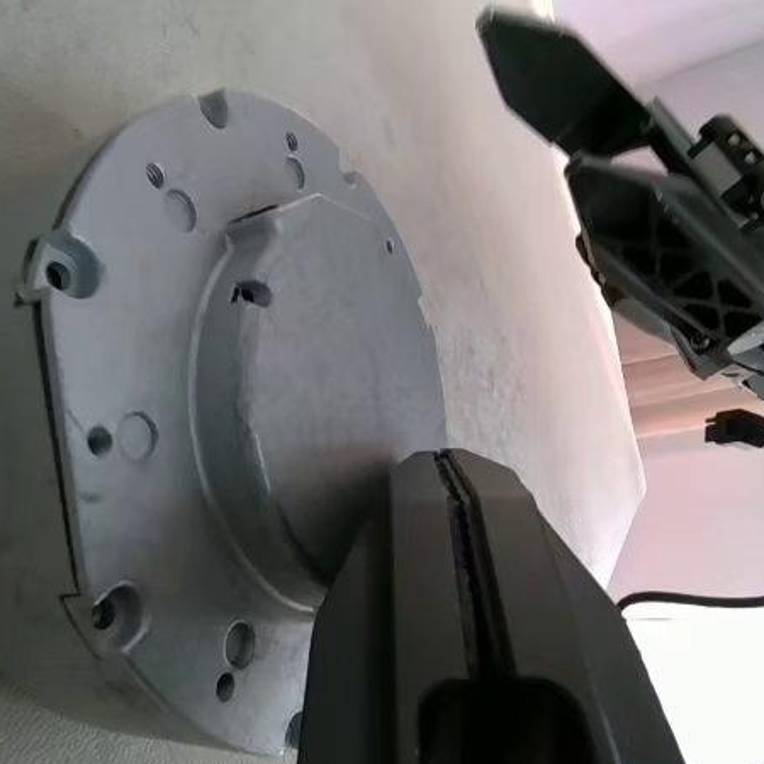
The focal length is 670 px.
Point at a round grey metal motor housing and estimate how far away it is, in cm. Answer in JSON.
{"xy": [172, 394], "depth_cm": 8.2}
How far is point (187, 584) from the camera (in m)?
0.08
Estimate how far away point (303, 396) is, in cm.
9.4
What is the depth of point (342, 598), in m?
0.07
